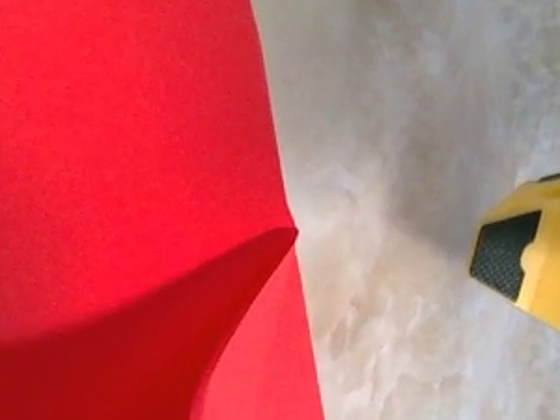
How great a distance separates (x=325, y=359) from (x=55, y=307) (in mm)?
84

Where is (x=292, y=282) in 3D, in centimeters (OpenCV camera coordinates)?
(0.2, 1.6, 15.8)

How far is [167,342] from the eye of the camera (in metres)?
0.122

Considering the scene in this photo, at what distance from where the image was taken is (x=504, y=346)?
0.283 meters

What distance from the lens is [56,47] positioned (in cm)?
10.6

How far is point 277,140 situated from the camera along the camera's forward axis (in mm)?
157

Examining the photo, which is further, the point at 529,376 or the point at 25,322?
the point at 529,376

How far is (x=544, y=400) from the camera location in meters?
0.328

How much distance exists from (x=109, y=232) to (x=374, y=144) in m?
0.099

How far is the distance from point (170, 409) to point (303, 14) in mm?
93

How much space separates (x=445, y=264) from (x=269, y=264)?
0.099 metres

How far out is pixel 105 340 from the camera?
109 millimetres

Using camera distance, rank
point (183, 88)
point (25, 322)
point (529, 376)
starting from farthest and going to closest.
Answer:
1. point (529, 376)
2. point (183, 88)
3. point (25, 322)

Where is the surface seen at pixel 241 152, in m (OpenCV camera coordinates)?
(-0.008, -0.011, 0.144)

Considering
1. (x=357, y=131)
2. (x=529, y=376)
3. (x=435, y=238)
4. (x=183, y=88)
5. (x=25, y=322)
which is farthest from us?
(x=529, y=376)

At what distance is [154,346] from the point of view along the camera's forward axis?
119 millimetres

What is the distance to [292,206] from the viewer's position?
6.32 inches

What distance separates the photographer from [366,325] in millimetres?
188

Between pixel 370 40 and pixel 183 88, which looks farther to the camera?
pixel 370 40

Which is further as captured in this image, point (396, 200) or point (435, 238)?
point (435, 238)

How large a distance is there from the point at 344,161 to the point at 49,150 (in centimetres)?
9.2

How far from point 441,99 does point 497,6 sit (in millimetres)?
69

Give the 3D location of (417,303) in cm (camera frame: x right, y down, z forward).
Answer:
(3.9, 2.7, 21.5)
